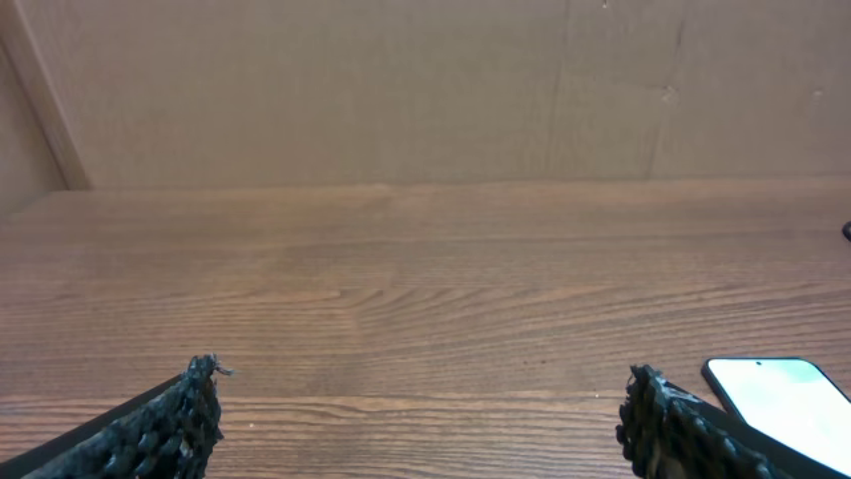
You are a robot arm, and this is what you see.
Compute the x-y correction (tool frame, no approach) needed to point the gripper at the phone @ 775,391. (in inches) Tell me briefly. Answer: That's 9.3 in right and 5.7 in down.
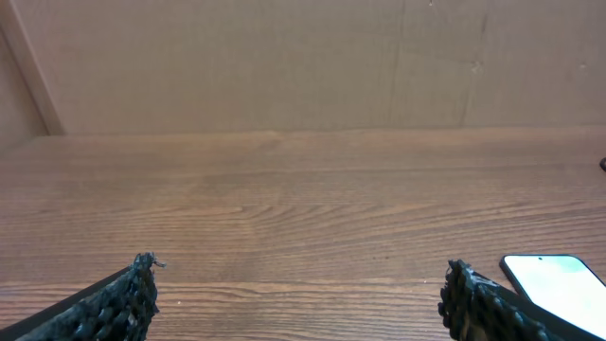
Compute the x-y correction (tool frame, no approach) needed to point the gripper at the phone @ 552,278. (in inches) Tell me briefly. Answer: That's 9.3 in right and 5.7 in down.
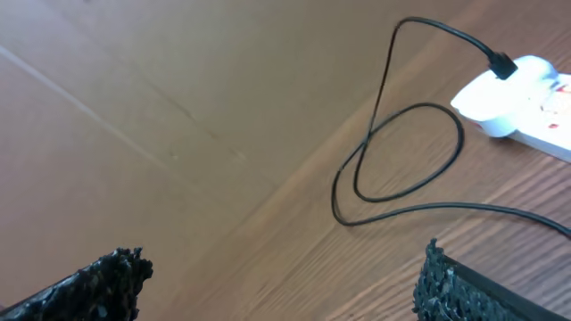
Compute the x-y correction (tool frame, no approach) needed to point the gripper at the black plug @ 502,65. (in inches) Tell me briefly. Answer: That's 7.2 in right and 1.7 in up.
